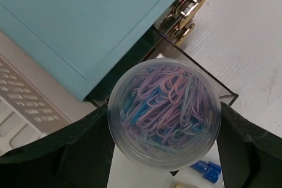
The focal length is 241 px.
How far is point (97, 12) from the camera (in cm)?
18.3
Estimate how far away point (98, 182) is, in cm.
11.0
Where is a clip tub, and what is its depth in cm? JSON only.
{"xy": [163, 111], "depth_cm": 12.8}
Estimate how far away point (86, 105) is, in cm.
31.5
